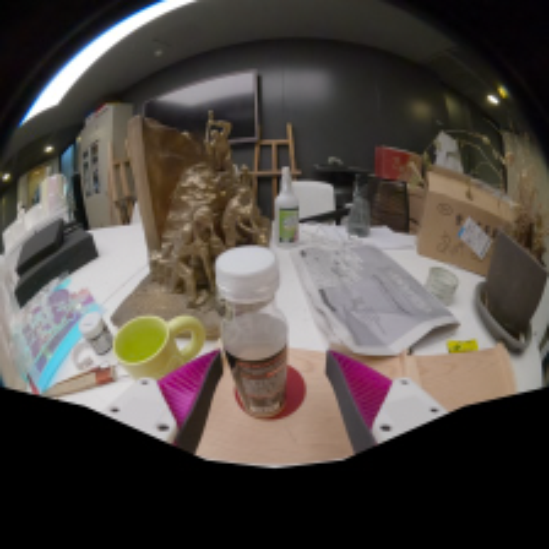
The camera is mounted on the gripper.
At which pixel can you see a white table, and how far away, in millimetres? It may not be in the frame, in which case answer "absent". [295, 275], 492 mm
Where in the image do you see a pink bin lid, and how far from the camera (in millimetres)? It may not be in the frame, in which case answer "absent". absent
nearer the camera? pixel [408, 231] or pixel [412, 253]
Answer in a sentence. For pixel [408, 231] versus pixel [412, 253], closer to the camera is pixel [412, 253].
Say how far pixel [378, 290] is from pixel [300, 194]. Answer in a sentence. The real-world distance between pixel [378, 290] and pixel [300, 194] is approximately 1158 mm.
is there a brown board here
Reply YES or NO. YES
